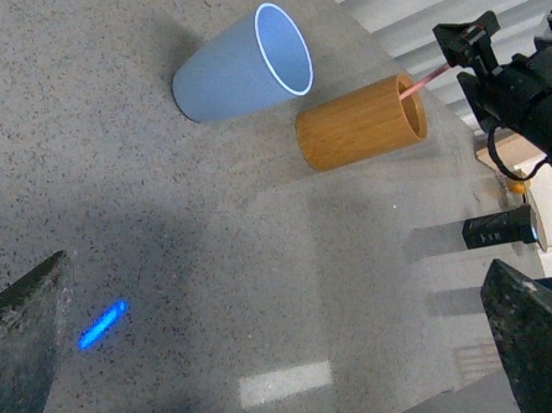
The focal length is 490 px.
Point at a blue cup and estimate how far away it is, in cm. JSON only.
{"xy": [253, 67], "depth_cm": 36.1}
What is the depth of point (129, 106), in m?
0.384
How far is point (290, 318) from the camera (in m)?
0.470
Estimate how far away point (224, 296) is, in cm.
40.8
